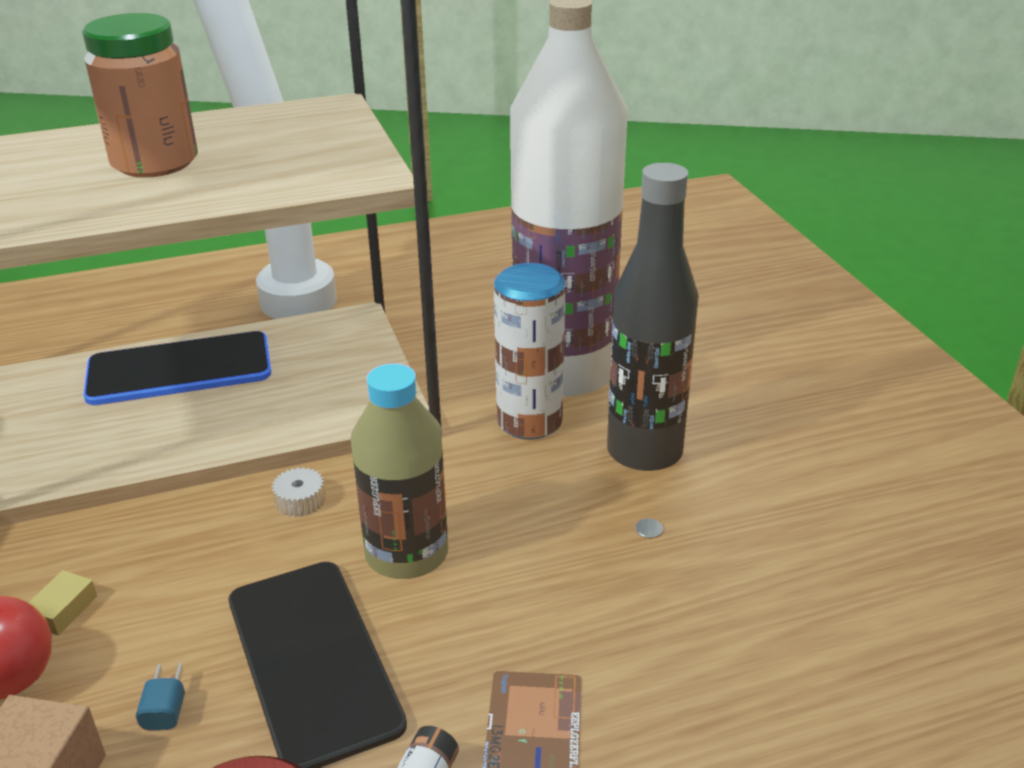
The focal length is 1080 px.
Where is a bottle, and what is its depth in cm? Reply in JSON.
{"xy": [653, 331], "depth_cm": 75.5}
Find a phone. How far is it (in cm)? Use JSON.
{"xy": [315, 667], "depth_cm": 66.0}
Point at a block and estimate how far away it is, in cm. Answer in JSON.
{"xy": [64, 600], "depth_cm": 69.9}
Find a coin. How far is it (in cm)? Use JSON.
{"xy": [649, 528], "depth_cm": 76.9}
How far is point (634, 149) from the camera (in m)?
3.461
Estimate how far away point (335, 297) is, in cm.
103.2
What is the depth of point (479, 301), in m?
1.040
